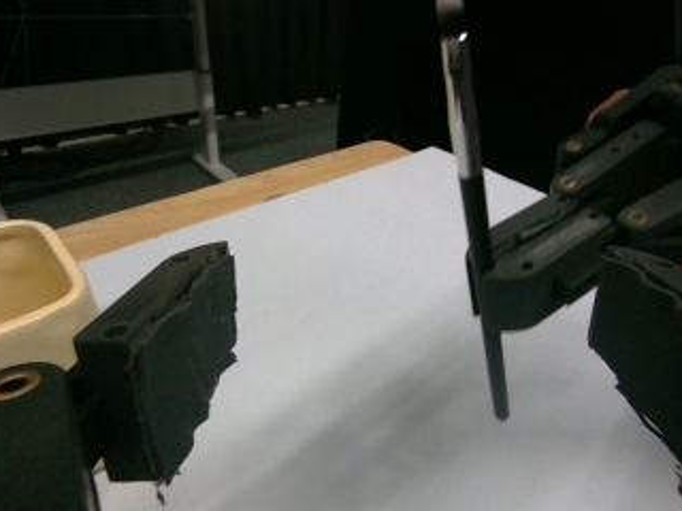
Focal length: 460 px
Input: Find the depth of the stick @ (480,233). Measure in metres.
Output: 0.115m or so.
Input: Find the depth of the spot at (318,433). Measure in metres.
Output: 0.272m or so.
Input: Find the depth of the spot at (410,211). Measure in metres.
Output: 0.495m or so.
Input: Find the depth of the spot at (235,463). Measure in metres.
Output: 0.254m or so.
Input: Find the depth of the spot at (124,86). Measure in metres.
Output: 1.573m or so.
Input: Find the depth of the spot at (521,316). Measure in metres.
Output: 0.127m or so.
